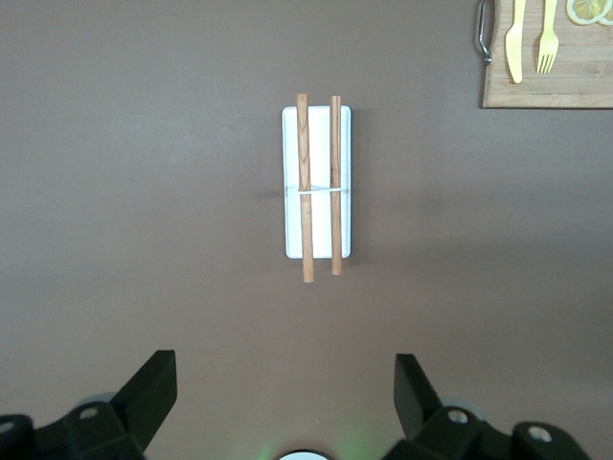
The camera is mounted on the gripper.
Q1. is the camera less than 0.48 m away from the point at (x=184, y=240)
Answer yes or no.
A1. no

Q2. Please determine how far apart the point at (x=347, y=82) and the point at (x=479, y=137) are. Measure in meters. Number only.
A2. 0.225

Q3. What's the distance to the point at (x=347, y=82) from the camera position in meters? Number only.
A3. 0.571

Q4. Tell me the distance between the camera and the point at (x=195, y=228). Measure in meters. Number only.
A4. 0.621

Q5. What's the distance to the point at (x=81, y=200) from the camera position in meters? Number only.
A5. 0.616

